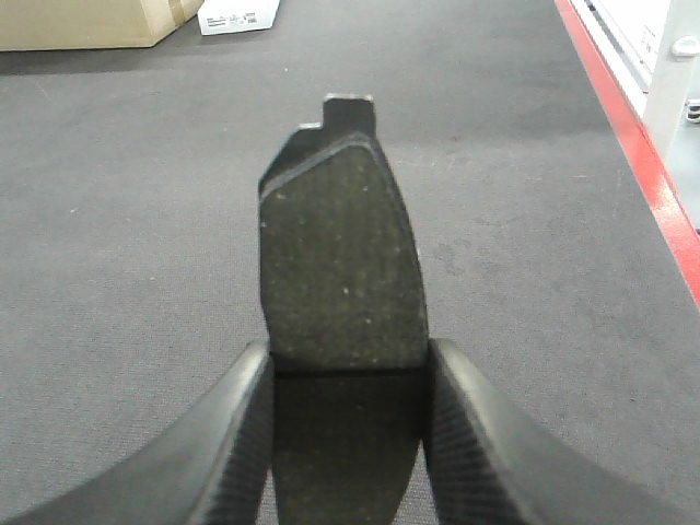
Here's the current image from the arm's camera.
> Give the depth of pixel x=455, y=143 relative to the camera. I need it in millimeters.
Roughly 639 millimeters from the viewpoint.
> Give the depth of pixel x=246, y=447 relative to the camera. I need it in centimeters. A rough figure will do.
The camera is 9 centimeters from pixel x=246, y=447.
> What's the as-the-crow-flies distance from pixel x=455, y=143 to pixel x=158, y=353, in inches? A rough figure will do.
They're about 16 inches apart.
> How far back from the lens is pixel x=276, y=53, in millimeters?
About 951 millimeters.
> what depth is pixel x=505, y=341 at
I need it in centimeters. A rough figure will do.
The camera is 40 centimeters from pixel x=505, y=341.
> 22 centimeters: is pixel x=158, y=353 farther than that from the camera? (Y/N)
Y
